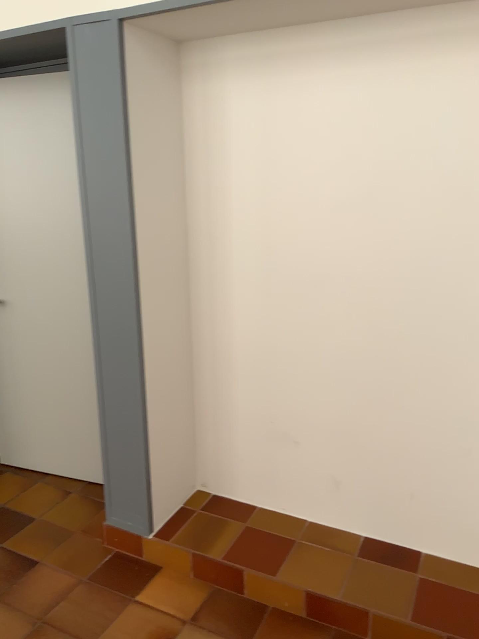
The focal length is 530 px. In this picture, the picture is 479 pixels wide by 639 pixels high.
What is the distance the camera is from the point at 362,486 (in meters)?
2.24

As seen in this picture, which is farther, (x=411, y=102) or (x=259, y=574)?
(x=259, y=574)

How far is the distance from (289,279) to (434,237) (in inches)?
22.9

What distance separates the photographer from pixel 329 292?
211cm

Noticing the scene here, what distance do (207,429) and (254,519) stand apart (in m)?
0.46

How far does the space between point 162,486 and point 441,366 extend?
1354mm

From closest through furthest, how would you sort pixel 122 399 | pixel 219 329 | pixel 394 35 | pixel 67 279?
pixel 394 35 → pixel 122 399 → pixel 219 329 → pixel 67 279

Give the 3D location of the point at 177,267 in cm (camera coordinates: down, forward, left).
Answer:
(-20, 237, 27)

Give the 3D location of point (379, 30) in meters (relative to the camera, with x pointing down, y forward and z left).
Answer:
(-0.97, 1.82, -0.49)

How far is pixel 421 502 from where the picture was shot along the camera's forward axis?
7.00 ft

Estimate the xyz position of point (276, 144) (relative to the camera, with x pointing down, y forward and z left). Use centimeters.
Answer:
(-66, 207, -15)

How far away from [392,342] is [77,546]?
5.42 ft

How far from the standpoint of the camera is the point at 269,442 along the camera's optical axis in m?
2.39

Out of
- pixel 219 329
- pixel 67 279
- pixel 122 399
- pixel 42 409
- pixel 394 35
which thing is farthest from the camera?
pixel 42 409

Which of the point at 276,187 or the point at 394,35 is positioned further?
the point at 276,187

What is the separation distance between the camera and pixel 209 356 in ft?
7.95

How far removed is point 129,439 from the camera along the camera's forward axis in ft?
7.32

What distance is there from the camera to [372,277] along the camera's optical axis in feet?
6.64

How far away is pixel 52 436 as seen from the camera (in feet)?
9.57

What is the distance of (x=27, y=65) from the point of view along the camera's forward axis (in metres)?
2.39

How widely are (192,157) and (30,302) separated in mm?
1186

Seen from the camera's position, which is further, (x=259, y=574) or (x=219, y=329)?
(x=219, y=329)

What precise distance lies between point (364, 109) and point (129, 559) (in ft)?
6.75
